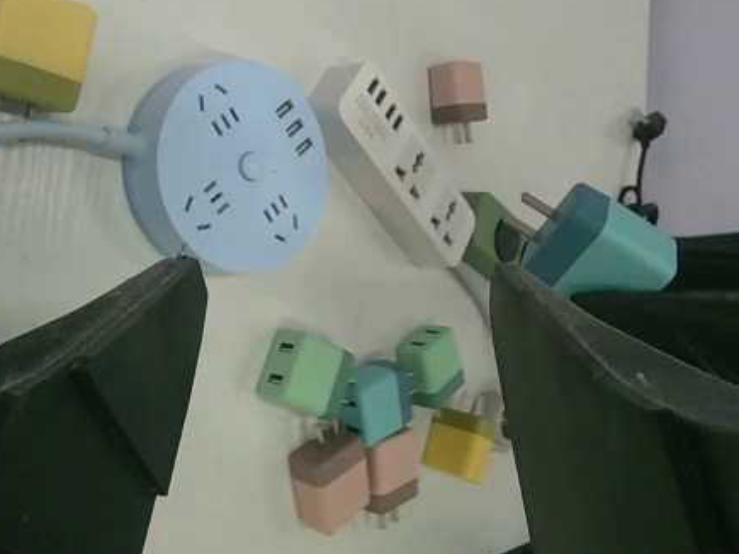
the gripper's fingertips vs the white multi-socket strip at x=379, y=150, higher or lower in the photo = Lower
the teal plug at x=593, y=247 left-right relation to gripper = Right
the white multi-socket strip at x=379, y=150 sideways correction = Right by 0.4 in
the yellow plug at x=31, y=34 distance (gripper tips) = 7.2 in
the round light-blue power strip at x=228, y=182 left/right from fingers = Left by 2.5 in
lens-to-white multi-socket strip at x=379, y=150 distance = 16.0 in
